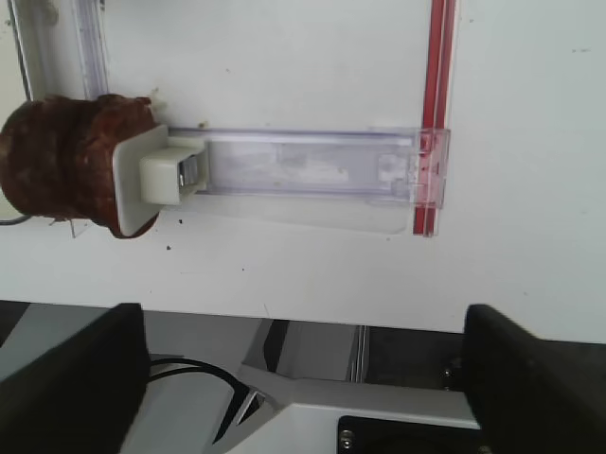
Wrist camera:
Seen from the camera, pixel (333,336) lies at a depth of 68.2 cm.
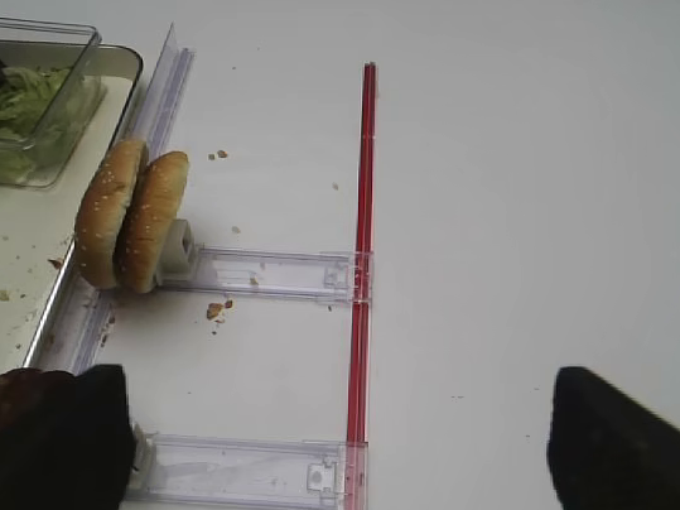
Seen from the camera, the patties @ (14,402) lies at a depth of 29.5 cm.
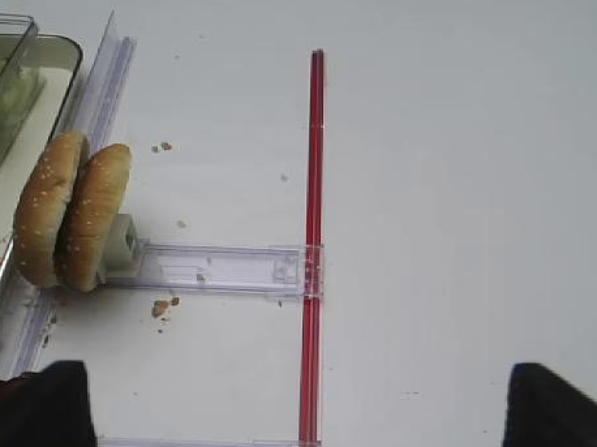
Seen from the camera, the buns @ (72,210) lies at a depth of 33.9 cm.
